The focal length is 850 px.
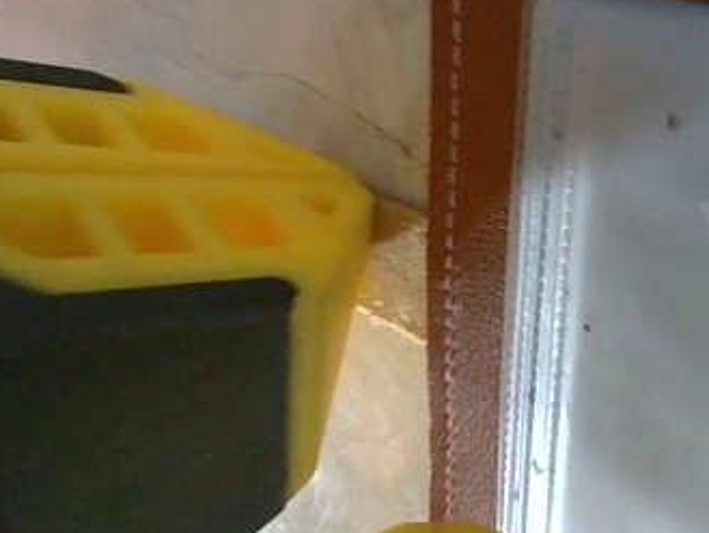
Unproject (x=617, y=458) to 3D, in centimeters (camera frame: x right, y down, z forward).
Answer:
(3.2, 2.3, 10.0)

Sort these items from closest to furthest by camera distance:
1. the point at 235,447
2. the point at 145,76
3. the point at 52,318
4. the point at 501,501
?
the point at 52,318, the point at 235,447, the point at 501,501, the point at 145,76

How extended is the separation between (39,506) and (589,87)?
0.068 meters

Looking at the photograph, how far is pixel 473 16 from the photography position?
0.321 feet

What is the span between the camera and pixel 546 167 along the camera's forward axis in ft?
0.314

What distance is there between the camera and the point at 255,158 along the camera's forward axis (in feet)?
0.372

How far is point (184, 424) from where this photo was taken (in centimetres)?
8.7

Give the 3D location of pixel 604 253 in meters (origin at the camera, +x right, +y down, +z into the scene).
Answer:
(0.028, -0.001, 0.091)

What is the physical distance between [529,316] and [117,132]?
55 millimetres

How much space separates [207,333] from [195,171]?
0.029 m

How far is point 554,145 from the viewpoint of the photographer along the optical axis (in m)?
0.094

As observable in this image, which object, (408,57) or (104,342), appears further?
(408,57)

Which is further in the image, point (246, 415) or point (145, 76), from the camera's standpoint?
point (145, 76)

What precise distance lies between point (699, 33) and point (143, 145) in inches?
2.58

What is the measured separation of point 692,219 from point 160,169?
6.0 centimetres

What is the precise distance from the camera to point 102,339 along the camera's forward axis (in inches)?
2.96

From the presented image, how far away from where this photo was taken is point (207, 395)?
0.087 m

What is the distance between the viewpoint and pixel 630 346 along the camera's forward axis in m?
0.093

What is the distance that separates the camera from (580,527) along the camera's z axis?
11.1 centimetres

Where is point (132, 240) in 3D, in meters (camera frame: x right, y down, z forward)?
(-0.023, -0.003, 0.091)

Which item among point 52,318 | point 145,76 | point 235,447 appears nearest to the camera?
point 52,318

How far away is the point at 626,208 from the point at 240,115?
73 millimetres

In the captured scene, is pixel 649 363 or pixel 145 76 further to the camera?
pixel 145 76
